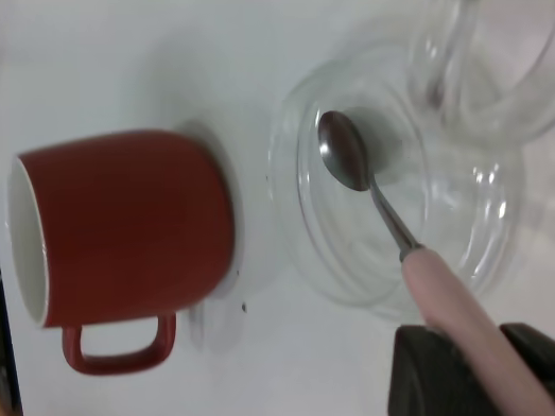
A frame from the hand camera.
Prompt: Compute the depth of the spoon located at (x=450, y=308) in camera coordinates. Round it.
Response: 12 centimetres.

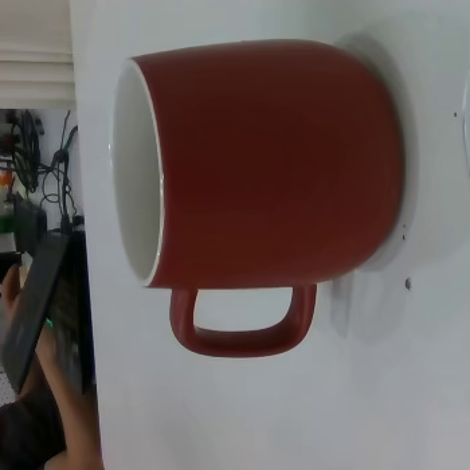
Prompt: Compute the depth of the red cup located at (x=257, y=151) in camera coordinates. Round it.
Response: 26 centimetres.

